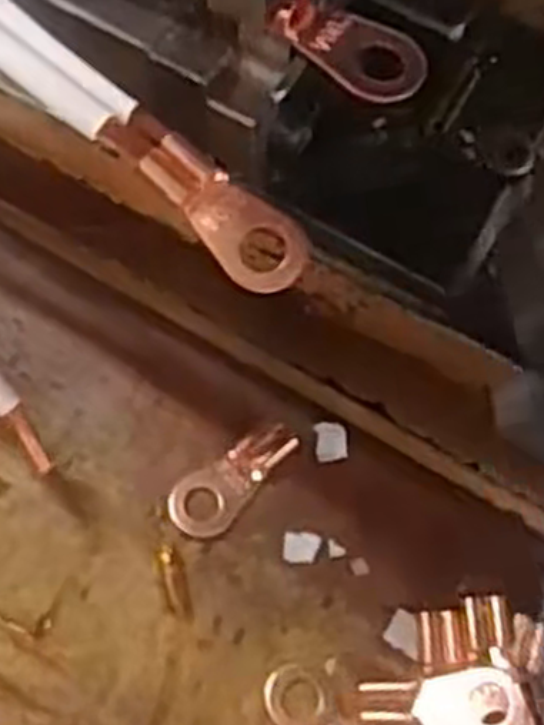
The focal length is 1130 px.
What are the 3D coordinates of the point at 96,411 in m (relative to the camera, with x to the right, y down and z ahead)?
(-0.052, 0.015, 0.338)

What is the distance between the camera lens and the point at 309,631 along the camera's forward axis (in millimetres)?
317

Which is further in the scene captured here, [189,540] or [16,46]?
[189,540]

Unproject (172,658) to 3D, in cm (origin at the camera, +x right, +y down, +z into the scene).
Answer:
(-2.7, 7.9, 31.2)

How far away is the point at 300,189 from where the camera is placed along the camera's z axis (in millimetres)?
264

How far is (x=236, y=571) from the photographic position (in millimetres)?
323

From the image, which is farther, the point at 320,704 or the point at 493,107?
the point at 320,704

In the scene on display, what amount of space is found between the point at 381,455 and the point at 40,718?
0.387 feet

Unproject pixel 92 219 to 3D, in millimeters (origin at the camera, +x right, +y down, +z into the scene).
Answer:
(-56, -44, 345)

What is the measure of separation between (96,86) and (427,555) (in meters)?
0.162

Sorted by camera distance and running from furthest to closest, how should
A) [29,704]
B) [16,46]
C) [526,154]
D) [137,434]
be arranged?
[137,434]
[29,704]
[526,154]
[16,46]

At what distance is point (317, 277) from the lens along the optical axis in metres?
0.277

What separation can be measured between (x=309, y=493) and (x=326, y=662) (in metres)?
0.046

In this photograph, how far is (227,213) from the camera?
24.3cm

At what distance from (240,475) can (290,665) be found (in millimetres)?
53

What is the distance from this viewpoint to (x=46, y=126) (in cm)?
28.9

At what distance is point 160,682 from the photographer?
1.015 ft

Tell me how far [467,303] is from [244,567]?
0.106m

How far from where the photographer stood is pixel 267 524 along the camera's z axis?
32.7 cm

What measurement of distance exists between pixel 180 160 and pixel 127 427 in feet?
0.386

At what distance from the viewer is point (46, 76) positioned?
240 millimetres

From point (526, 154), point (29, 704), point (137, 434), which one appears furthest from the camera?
point (137, 434)

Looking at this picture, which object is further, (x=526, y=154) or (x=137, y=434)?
(x=137, y=434)
